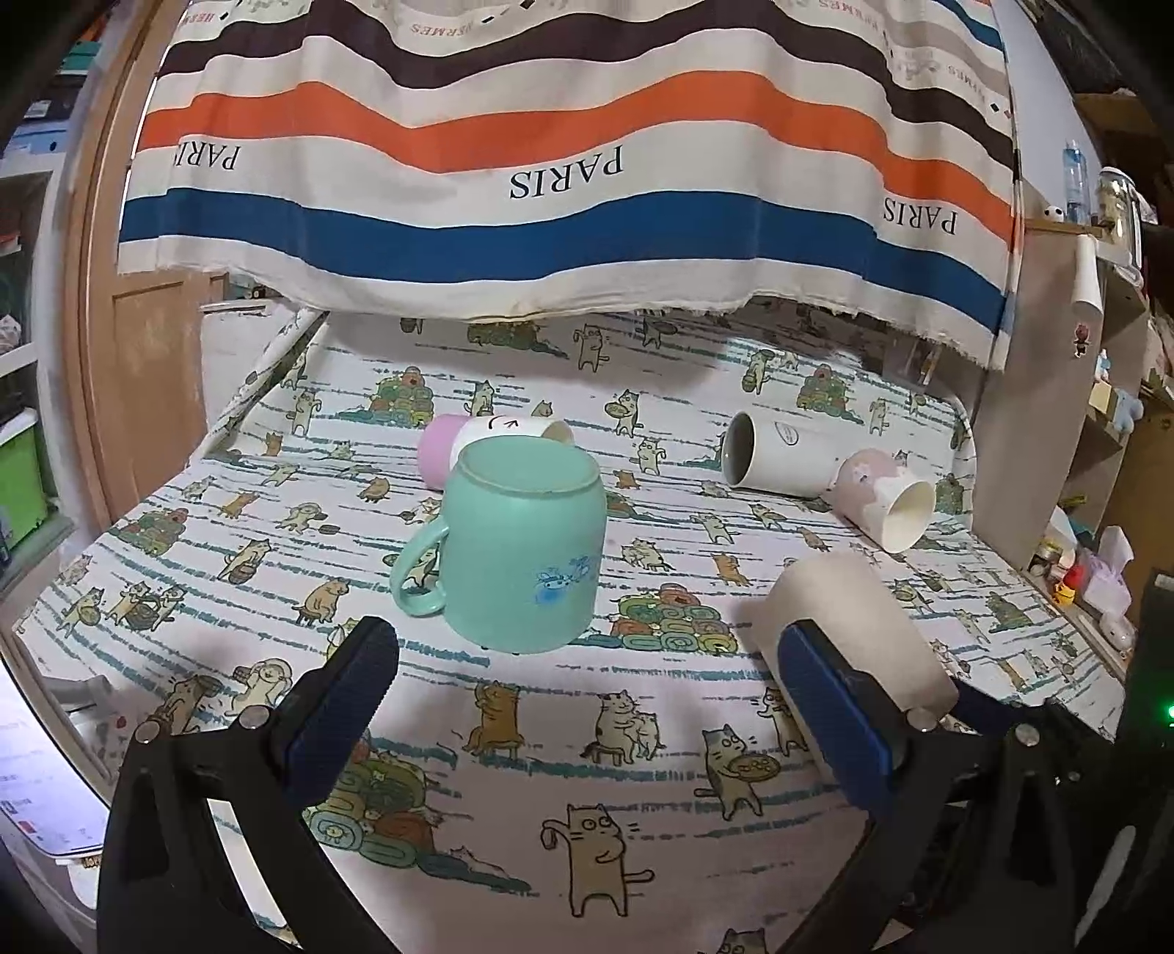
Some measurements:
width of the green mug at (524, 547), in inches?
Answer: Best guess: 3.3 inches.
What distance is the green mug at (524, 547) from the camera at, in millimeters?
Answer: The camera is 197 millimeters from the green mug at (524, 547).
